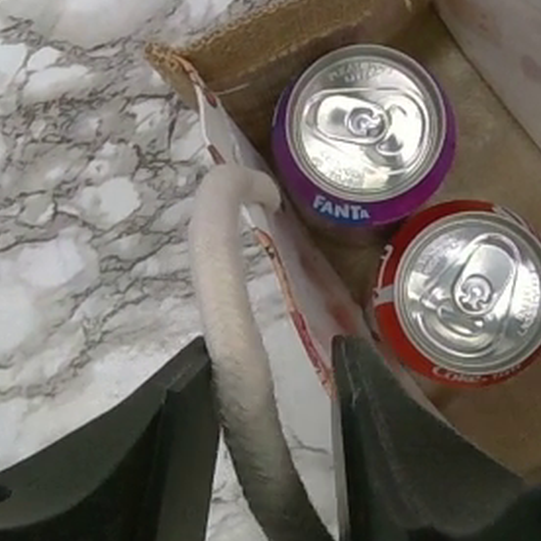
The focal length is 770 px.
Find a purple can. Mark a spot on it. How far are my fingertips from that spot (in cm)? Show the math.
Where the fingertips would meet: at (275, 353), depth ≈ 14.9 cm
Purple can: at (365, 134), depth ≈ 25.9 cm
Forward = object depth - fingertip depth = 25.9 - 14.9 = 11.0 cm
Right of the fingertips ≈ 2.5 cm
Down from the fingertips ≈ -6.0 cm
Straight-line distance = √(forward² + right² + down²) = √(11.0² + 2.5² + (-6.0)²) = 12.8 cm
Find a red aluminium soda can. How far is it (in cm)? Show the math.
Position in the image: (465, 300)
Opposite edges: (435, 378), (499, 208)
Size in the image = √((499 - 435)² + (378 - 208)²) = 182 px
Physical size ≈ 6.1 cm
Distance from the camera = focal length × physical size / size in the image = 770 × 6.1 / 182 = 25.8 cm
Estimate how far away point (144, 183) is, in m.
0.378
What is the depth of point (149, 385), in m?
0.113
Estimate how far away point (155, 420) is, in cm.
9.8
